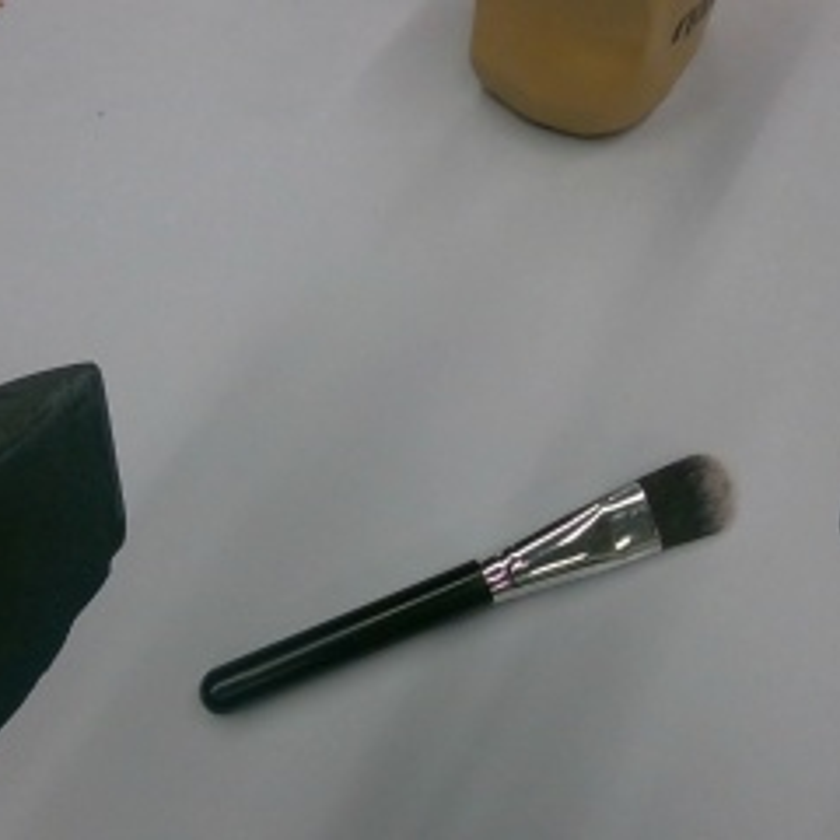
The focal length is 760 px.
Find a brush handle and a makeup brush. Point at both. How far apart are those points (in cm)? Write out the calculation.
Brush handle: at (453, 593), depth ≈ 18.9 cm
Makeup brush: at (670, 509), depth ≈ 19.5 cm
Gap across the image ≈ 5.9 cm
Depth gap = 19.5 - 18.9 = 0.6 cm
Total distance = √(gap across the image² + depth gap²) = √(5.9² + 0.6²) = 5.9 cm
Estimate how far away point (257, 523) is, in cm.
21.2
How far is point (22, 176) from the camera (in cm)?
26.6
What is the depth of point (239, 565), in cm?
20.8
